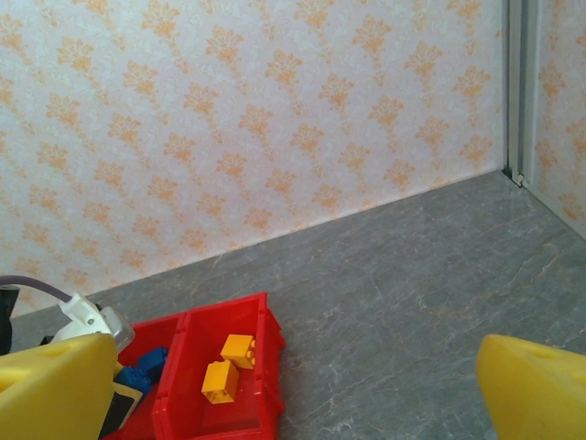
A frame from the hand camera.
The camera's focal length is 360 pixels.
Compute the depth of the surface at (48,94) in camera coordinates. I need it in cm. A rough figure will do.
56
Is the surface at (187,65) located more distant from the camera compared to the surface at (127,200)? True or false?
false
How far back from the lens is the surface at (179,277) (cm)? A rough figure will do.
71
